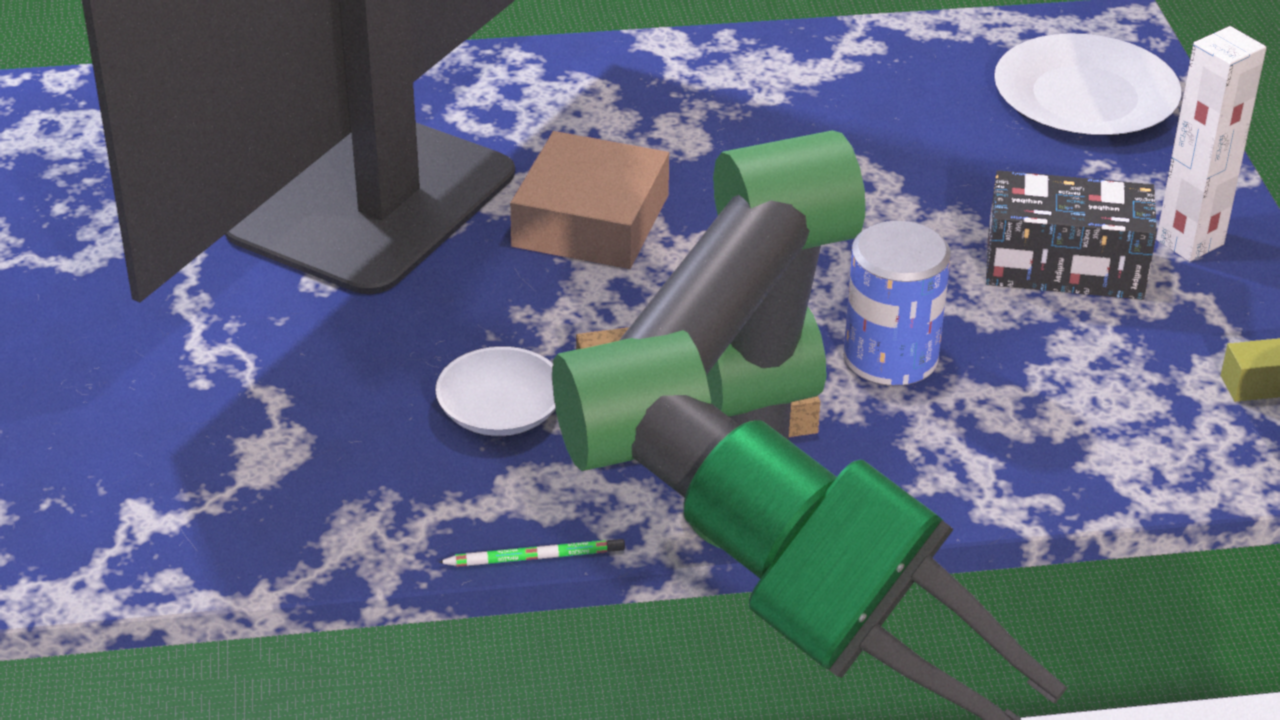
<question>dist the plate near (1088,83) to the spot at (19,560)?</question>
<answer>1.1 m.</answer>
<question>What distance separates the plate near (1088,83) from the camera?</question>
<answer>2.1 m.</answer>
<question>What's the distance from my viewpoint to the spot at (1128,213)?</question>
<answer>1.8 m.</answer>
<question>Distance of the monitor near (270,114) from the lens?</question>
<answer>1.8 m.</answer>
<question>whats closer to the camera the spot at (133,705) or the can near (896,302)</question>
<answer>The can near (896,302).</answer>
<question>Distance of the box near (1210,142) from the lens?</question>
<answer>1.8 m.</answer>
